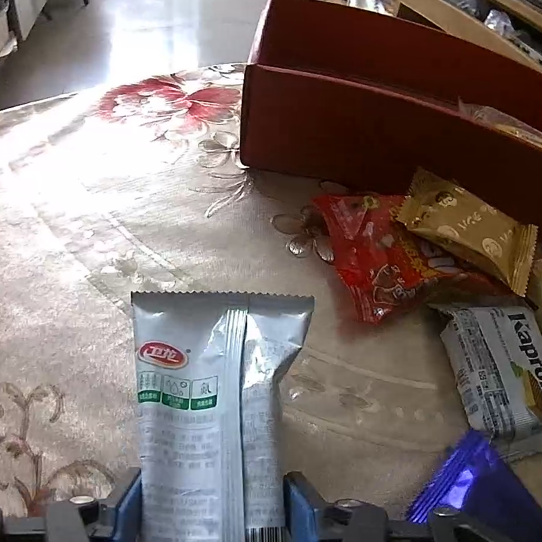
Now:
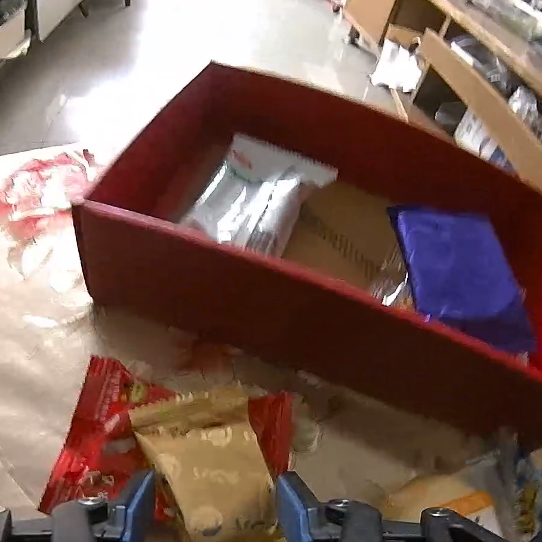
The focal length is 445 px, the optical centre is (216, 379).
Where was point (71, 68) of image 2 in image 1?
[56, 64]
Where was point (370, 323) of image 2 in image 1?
[488, 146]
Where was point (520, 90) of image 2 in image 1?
[492, 12]
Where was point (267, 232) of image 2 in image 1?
hidden
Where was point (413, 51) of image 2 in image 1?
out of view
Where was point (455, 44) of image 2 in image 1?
out of view
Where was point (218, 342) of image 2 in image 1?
[363, 191]
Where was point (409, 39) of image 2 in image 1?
out of view
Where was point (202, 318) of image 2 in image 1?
[353, 166]
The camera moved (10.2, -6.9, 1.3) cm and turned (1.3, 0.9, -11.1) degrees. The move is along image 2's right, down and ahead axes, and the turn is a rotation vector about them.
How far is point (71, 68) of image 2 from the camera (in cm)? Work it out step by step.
Match in image 1: (56, 64)
Lens distortion: too large to triangulate
Depth by eye: about 87.3 cm
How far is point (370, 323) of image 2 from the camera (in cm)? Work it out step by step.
Match in image 1: (488, 146)
Lens distortion: too large to triangulate
Depth by eye: about 17.6 cm
